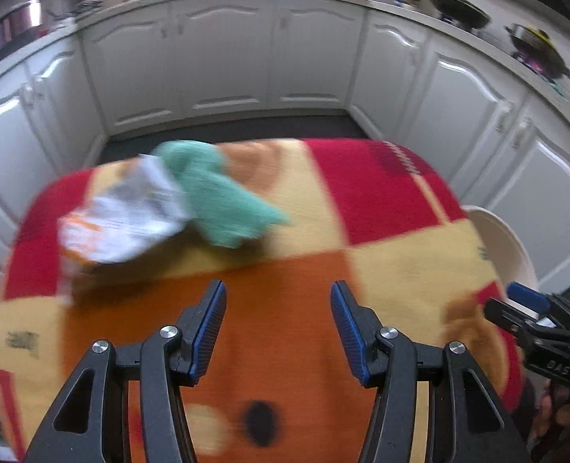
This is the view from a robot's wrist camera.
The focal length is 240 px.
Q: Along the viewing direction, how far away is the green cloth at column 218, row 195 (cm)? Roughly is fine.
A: 17 cm
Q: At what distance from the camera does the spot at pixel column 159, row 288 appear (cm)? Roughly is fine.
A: 16 cm
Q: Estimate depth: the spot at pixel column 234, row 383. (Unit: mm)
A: 132 mm
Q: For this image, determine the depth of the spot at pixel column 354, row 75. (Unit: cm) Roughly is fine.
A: 110 cm
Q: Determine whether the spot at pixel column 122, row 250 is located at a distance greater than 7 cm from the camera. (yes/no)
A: Yes
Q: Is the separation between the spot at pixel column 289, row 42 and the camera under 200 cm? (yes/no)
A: Yes
